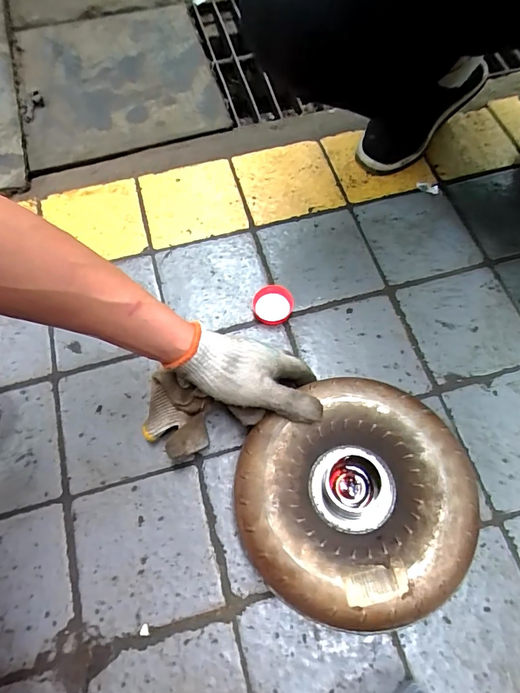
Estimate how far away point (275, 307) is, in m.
0.554
